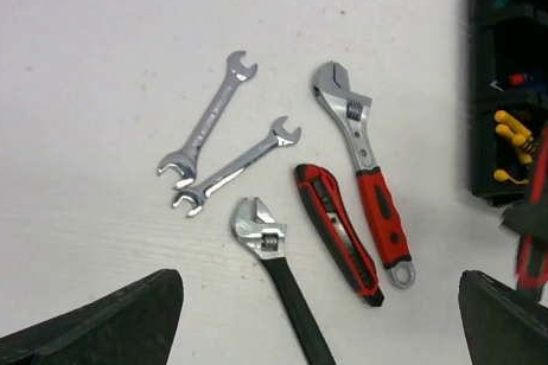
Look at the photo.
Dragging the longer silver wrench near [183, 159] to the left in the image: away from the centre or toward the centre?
away from the centre
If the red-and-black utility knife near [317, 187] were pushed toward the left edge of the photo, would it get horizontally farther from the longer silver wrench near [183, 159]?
no
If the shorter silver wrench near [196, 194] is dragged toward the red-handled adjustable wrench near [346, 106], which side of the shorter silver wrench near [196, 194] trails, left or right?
left
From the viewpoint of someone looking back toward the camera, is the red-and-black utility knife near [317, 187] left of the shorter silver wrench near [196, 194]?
yes
